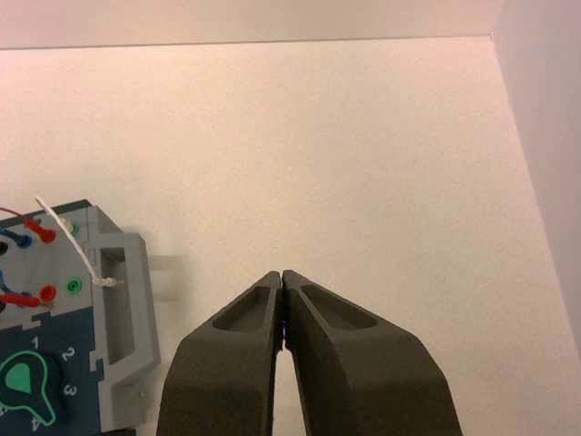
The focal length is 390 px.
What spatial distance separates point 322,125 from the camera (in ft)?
1.646

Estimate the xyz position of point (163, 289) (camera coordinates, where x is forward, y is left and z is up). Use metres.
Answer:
(0.413, 0.139, -0.078)

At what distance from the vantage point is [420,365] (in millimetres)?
75

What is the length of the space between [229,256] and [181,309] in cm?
7.6

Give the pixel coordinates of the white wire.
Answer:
[79,251]

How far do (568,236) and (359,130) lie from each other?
249 mm

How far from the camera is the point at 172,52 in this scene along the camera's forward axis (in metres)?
0.564

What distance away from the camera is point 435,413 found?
7.2cm

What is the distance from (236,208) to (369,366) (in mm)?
389

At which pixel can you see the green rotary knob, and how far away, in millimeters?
[25, 385], 274 millimeters

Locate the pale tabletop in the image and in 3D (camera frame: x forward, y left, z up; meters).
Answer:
(349, 182), at (0.466, -0.070, 0.043)

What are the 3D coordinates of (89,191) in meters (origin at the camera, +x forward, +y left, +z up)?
(0.466, 0.253, 0.034)

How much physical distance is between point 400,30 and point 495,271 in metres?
0.351

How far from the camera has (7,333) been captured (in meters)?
0.310

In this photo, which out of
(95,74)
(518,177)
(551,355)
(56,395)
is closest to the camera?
(56,395)

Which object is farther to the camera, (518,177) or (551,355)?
(518,177)

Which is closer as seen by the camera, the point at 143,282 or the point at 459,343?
the point at 143,282

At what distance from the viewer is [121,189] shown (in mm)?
467

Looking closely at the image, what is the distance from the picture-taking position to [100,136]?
0.502 m

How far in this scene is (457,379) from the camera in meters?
0.375
